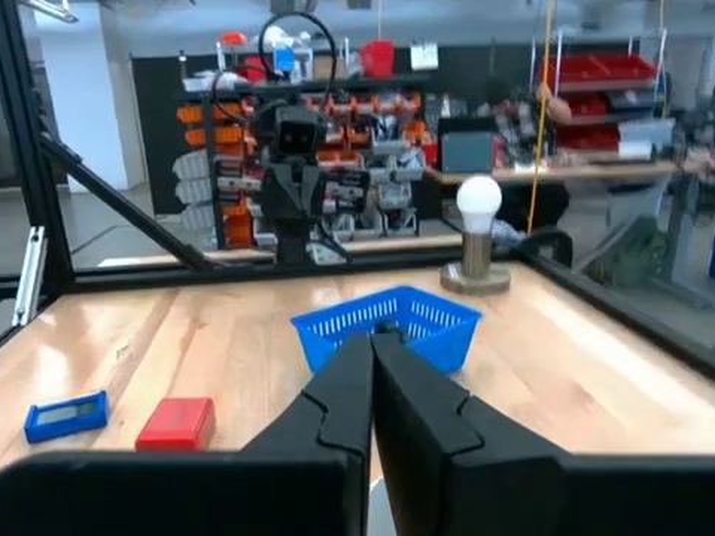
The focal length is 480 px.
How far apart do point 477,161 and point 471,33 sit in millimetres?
2459

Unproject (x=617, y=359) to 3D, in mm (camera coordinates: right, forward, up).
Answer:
(252, 488, -89)

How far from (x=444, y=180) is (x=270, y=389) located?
1.832 metres

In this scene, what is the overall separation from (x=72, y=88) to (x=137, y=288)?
14.832ft

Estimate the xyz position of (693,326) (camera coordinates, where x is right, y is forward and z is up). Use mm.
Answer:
(1483, 2242, -261)

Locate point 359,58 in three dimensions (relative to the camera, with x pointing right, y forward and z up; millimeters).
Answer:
(6, 2217, 958)

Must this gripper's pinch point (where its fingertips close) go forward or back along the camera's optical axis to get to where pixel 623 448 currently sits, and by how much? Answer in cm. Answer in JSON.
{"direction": "forward", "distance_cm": 25.5}

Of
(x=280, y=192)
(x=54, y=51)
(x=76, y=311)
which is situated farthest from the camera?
(x=54, y=51)

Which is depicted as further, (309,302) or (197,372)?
(309,302)

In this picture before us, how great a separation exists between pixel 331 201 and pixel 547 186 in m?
2.114

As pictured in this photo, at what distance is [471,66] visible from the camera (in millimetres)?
3820

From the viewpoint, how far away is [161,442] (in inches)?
13.15

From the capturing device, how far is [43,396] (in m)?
0.435

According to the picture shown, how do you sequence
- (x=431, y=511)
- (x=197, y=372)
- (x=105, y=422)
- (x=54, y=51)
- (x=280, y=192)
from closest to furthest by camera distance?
(x=431, y=511)
(x=105, y=422)
(x=197, y=372)
(x=280, y=192)
(x=54, y=51)

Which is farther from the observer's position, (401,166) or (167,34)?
(167,34)

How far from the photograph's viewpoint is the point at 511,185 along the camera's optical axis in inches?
90.91

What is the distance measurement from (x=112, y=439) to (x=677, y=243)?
9.697 feet

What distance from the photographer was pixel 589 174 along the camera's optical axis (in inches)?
87.61

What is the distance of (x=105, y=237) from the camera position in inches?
131.81

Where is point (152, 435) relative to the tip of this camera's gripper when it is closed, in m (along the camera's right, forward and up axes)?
(-0.151, 0.228, -0.102)

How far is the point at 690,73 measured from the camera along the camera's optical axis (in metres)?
4.077

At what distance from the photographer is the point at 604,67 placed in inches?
140.93

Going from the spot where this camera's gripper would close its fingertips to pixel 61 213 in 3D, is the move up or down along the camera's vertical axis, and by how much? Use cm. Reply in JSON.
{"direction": "up", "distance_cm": 10.0}

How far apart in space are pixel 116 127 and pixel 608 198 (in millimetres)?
4106

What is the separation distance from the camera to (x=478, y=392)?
1.431ft

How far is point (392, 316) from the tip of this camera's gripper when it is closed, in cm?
42.2

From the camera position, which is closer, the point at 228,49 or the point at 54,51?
the point at 228,49
